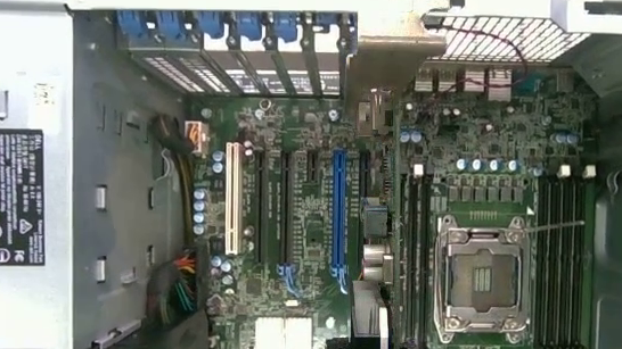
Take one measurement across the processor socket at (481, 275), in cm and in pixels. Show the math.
Physical size ≈ 8.2 cm
Edge pixels: (481, 229), (481, 331)
Size in pixels = 331 − 229 = 102 px
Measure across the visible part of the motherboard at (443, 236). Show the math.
Physical size ≈ 31.6 cm
Edge pixels: (194, 228), (591, 241)
Size in pixels = √((591 − 194)² + (241 − 228)²) = 397 px
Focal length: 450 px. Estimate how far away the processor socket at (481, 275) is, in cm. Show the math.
Depth = focal length × physical size ÷ size in pixels = 450 × 8.2 ÷ 102 = 36.2 cm
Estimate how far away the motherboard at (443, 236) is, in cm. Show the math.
Depth = focal length × physical size ÷ size in pixels = 450 × 31.6 ÷ 397 = 35.8 cm
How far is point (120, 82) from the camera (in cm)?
25.2
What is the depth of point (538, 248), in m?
0.357
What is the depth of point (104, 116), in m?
0.237
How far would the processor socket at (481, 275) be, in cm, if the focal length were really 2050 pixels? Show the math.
Depth = focal length × physical size ÷ size in pixels = 2050 × 8.2 ÷ 102 = 164.8 cm
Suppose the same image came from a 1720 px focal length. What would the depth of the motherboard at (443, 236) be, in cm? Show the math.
Depth = focal length × physical size ÷ size in pixels = 1720 × 31.6 ÷ 397 = 136.9 cm
